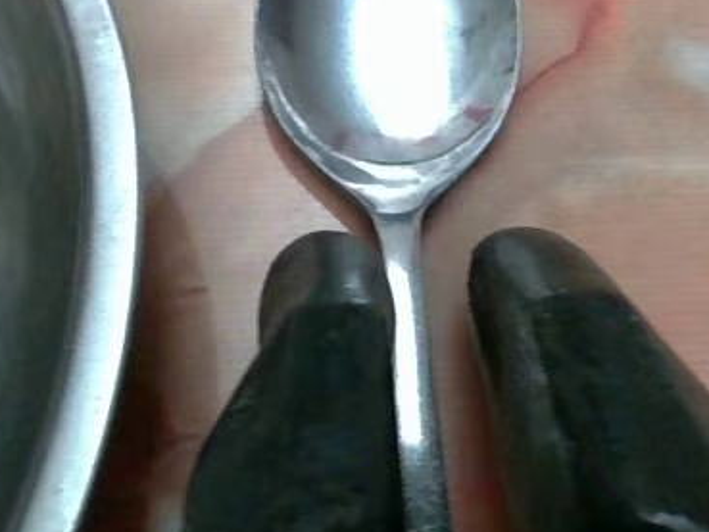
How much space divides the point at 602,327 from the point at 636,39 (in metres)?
0.078

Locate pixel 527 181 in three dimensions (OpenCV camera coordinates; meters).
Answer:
(0.025, -0.012, 0.113)

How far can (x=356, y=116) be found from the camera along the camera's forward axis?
0.372 ft

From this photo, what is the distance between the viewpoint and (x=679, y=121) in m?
0.124

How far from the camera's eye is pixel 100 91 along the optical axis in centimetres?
8.7

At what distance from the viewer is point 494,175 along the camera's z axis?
112 mm

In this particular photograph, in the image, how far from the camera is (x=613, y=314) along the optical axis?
0.244 ft

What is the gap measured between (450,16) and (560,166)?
0.028 metres

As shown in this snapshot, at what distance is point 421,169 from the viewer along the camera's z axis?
0.366 ft

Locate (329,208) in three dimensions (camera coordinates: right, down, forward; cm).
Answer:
(-0.4, -0.9, 11.7)

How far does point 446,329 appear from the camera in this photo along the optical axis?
106 millimetres

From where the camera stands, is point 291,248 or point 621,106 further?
point 621,106

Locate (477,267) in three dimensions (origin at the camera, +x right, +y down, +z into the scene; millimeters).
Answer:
(14, 0, 89)

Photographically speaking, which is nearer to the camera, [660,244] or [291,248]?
[291,248]

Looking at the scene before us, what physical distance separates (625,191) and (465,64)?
0.031 metres

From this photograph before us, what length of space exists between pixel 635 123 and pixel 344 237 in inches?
2.29

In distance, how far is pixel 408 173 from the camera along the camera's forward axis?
4.39 inches

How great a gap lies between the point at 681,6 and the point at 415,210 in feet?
0.213

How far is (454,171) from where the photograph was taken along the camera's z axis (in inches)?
4.36
